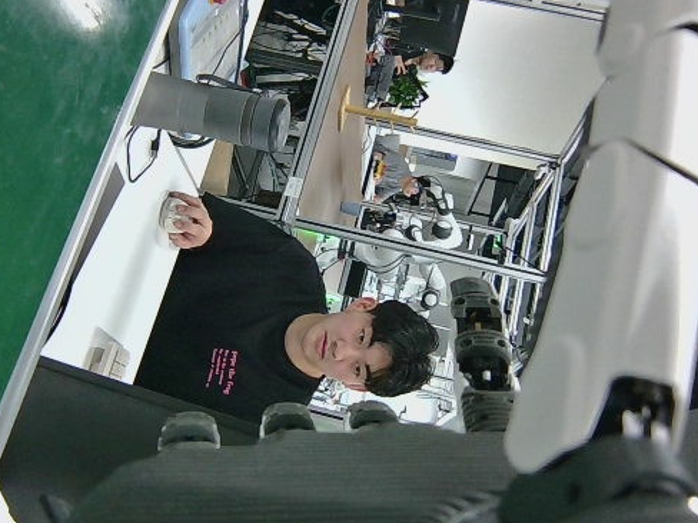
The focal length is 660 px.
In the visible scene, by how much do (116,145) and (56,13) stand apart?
0.268 ft

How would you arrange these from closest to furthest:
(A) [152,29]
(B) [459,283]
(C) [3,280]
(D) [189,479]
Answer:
(D) [189,479] < (B) [459,283] < (C) [3,280] < (A) [152,29]

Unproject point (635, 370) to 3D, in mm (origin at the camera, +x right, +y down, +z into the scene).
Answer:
(32, 12, 75)

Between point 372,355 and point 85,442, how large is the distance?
0.917 m

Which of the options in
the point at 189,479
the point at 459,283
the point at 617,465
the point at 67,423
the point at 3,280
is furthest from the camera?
the point at 67,423

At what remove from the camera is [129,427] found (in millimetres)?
495

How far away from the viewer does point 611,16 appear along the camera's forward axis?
0.311ft

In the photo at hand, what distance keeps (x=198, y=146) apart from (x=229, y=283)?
372mm

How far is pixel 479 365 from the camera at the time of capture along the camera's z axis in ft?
0.654

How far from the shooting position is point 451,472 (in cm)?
9.6

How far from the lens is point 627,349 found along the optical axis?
75 millimetres

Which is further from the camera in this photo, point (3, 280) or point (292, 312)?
point (292, 312)

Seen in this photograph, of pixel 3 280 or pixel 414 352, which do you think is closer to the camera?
pixel 3 280

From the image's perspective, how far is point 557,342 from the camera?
0.082m

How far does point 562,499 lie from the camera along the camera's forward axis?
75 mm

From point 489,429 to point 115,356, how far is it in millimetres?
961

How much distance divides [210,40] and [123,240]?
374 mm

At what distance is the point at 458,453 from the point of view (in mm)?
102

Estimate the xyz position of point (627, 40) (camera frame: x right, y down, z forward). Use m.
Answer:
(0.037, -0.029, 0.090)

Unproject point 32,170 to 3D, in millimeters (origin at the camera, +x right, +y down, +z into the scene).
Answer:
(-123, -35, 253)

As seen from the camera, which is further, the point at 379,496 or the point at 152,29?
the point at 152,29

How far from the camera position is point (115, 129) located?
314 millimetres

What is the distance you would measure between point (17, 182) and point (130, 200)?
78.0 centimetres
